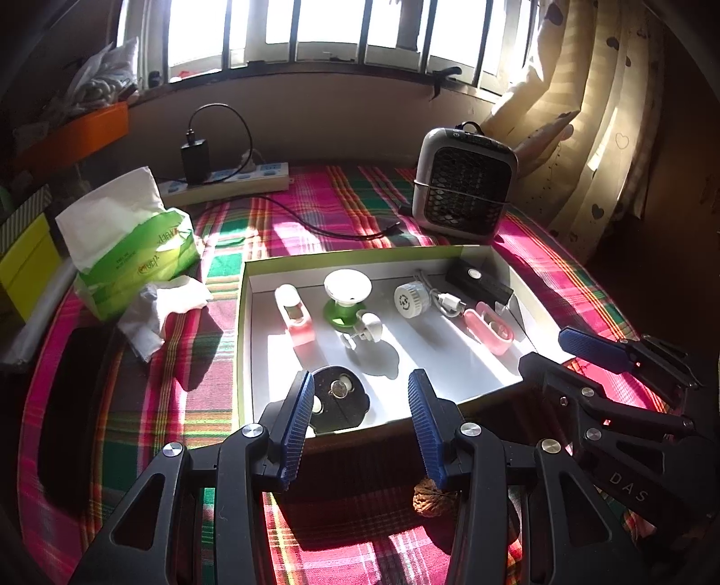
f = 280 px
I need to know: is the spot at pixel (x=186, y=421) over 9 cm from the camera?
Yes.

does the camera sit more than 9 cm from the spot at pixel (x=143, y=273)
Yes.

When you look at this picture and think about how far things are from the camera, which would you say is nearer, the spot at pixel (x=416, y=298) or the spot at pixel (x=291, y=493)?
The spot at pixel (x=291, y=493).

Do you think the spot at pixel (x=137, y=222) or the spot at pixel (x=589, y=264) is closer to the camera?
The spot at pixel (x=137, y=222).

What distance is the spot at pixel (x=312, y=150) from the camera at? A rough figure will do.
51 cm.

